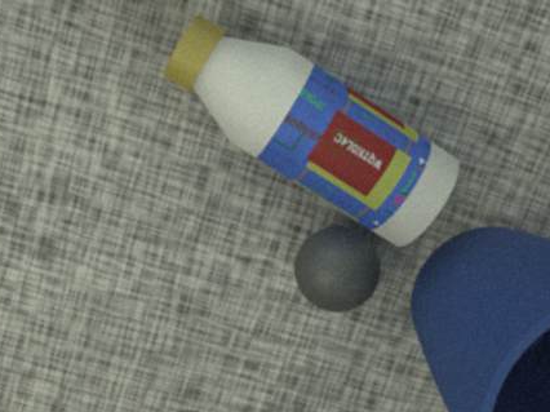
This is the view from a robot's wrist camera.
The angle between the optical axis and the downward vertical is 11°.
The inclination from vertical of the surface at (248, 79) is 65°.
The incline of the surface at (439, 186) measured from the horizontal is 22°.
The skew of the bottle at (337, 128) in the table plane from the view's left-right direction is 32°.
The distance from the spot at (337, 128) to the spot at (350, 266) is 6.2 centimeters.
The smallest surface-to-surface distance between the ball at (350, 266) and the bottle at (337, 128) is 0.4 centimeters.
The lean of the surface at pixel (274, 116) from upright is 81°.
